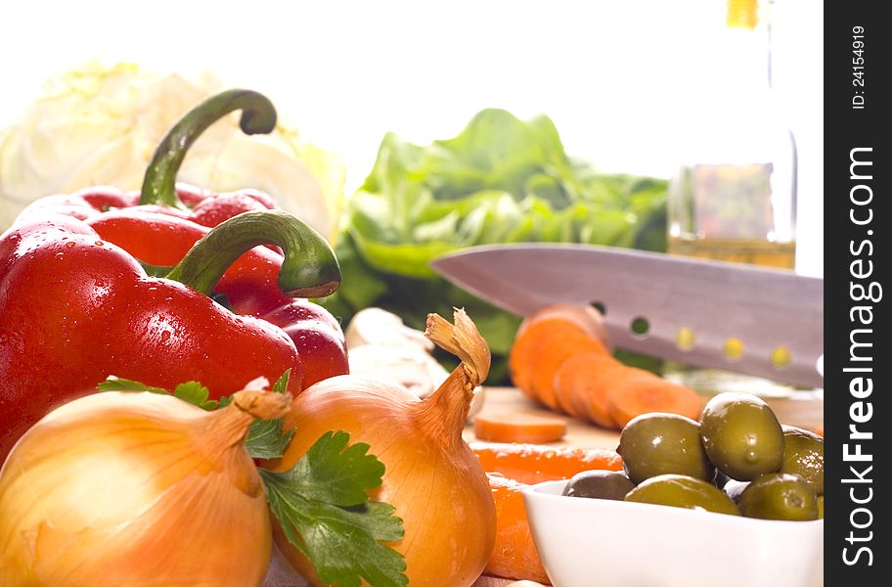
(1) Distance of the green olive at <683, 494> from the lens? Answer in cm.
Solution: 37.9 cm
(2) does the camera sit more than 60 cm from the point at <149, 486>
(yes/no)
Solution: no
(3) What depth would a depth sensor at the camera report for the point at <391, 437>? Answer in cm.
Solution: 38.6 cm
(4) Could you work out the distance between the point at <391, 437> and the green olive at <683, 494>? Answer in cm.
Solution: 6.9 cm
